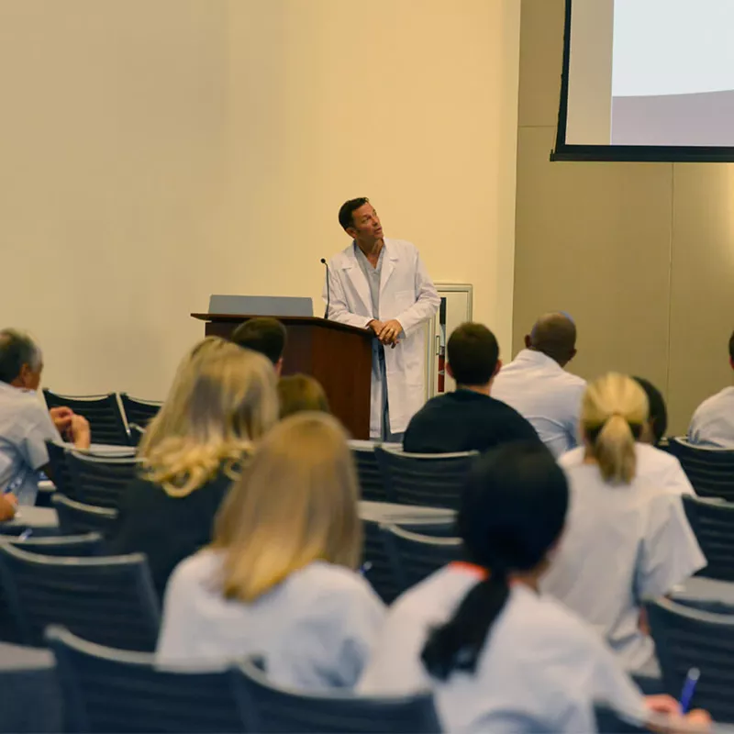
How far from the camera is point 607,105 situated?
18.0 metres

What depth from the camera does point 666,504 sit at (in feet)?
18.0

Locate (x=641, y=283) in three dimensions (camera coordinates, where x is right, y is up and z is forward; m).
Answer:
(2.11, 0.64, 19.22)

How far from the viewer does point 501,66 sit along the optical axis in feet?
63.6

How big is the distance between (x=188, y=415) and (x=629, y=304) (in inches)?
544

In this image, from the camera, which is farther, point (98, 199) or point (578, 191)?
point (578, 191)

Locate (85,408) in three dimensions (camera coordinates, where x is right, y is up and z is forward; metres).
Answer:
(-1.30, -0.19, 11.57)

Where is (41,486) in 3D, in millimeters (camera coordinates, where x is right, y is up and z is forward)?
(-1165, -429, 8953)

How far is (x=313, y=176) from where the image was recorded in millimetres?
18969

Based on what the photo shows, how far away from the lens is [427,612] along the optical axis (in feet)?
11.5

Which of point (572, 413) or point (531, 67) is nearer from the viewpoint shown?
point (572, 413)

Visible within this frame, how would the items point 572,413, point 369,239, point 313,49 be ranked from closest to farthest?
point 572,413, point 369,239, point 313,49

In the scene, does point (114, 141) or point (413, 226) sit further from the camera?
point (413, 226)

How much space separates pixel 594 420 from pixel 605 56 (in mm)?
12609

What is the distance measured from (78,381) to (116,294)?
775mm

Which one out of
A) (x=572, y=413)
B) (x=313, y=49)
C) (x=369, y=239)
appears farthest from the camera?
(x=313, y=49)

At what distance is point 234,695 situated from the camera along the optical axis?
137 inches

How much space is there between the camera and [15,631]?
6.62m

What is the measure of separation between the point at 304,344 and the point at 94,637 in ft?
22.3

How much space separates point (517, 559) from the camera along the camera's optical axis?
346 centimetres

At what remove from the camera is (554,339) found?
9969 mm

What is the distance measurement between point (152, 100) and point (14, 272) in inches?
115

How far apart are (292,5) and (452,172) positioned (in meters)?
1.83
